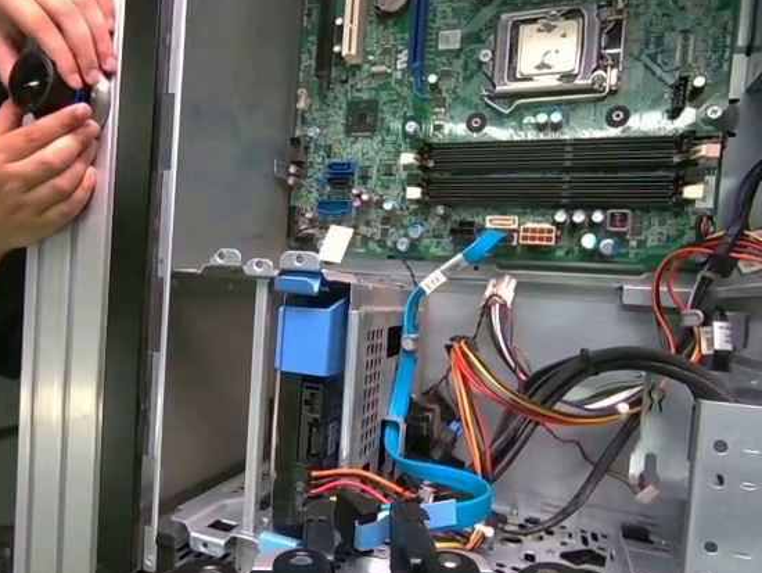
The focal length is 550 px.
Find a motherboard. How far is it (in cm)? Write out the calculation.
Pixel: (538, 106)
Edge pixels: (296, 106), (726, 122)
Size in pixels = √((726 − 296)² + (122 − 106)²) = 430 px
Physical size ≈ 24.5 cm
Depth = focal length × physical size ÷ size in pixels = 550 × 24.5 ÷ 430 = 31.3 cm
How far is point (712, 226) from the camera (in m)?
0.279
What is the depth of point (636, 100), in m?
0.296
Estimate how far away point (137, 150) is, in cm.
22.9
